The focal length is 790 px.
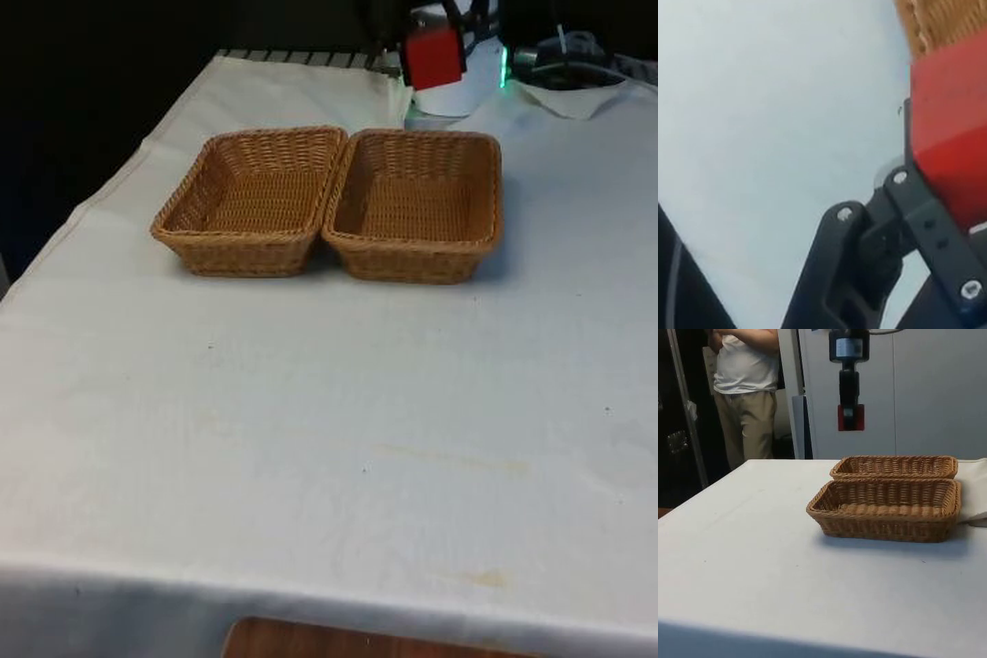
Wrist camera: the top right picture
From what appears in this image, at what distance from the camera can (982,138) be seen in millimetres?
183

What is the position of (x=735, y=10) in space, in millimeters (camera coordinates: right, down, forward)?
(-55, -97, 522)

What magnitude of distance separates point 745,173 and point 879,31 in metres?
0.17

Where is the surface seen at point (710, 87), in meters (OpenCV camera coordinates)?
(-0.077, -0.053, 0.570)

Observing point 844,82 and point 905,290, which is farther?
point 905,290

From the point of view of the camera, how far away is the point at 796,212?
63.0 centimetres

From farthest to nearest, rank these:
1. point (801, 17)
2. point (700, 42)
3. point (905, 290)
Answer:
point (905, 290)
point (700, 42)
point (801, 17)

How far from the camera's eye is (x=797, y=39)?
20.56 inches

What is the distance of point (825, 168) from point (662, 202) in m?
0.15

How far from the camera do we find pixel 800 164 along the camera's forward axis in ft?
1.95

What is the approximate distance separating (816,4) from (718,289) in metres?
0.32

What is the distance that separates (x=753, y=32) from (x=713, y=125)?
9.3cm

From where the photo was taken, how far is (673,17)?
539mm

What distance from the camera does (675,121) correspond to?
0.60 metres

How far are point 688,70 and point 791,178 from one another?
0.357ft

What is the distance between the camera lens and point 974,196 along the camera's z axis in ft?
0.64

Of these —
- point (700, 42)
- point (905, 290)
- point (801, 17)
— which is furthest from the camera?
point (905, 290)

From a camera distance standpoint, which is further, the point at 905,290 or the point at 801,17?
the point at 905,290

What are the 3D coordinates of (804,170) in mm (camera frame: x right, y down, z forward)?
(-14, 5, 598)

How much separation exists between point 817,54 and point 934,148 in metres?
0.35

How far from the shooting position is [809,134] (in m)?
0.57

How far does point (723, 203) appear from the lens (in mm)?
646
